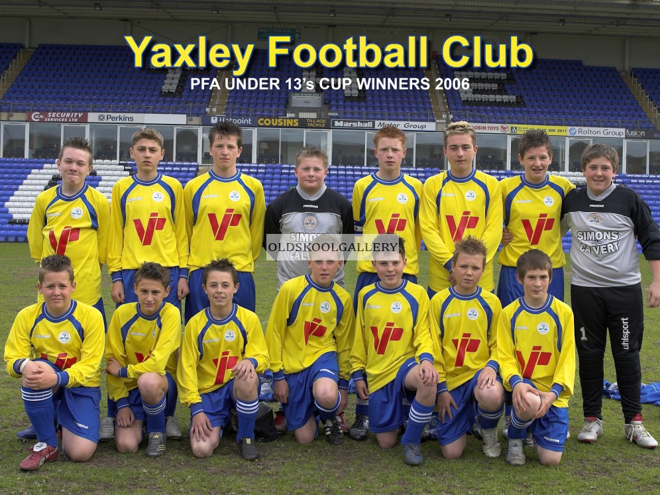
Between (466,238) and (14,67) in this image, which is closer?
(466,238)

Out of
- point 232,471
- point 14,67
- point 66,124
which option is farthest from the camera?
point 14,67

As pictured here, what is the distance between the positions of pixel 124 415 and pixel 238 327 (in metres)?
0.93

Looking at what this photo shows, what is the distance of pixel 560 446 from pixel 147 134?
3.62 meters

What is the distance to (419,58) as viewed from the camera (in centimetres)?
3106

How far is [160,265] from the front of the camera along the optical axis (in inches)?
166

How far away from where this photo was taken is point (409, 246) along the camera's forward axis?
462 centimetres

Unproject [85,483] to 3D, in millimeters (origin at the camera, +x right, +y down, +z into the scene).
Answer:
(-1365, 1319, 3381)

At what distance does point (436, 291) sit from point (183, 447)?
7.13 feet

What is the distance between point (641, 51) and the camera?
32738 millimetres

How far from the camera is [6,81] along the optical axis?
2940cm

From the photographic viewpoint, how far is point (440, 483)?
3450 mm

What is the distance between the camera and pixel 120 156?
25602 millimetres

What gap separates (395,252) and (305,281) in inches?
27.4

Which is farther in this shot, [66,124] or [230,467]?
[66,124]

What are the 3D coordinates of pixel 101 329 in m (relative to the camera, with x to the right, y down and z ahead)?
(-1.51, 0.54, 4.00)

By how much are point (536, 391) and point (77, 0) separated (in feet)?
99.6

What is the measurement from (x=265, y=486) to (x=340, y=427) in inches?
37.1

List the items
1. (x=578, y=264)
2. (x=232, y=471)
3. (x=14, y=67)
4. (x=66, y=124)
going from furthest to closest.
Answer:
(x=14, y=67), (x=66, y=124), (x=578, y=264), (x=232, y=471)

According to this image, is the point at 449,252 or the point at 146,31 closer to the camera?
the point at 449,252

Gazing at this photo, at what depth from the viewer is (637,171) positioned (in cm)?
2655

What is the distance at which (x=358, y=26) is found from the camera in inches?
1239

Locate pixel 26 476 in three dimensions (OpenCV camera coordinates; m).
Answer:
(-1.72, 1.30, 3.44)
